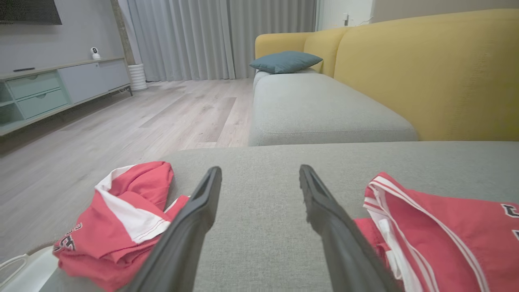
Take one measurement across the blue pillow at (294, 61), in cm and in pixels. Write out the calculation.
True size ≈ 64.9 cm
Edges: (249, 64), (321, 60)
Size in pixels = √((321 − 249)² + (64 − 60)²) = 72 px
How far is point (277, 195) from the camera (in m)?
0.313
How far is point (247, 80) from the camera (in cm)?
336.4
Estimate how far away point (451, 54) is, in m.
0.554
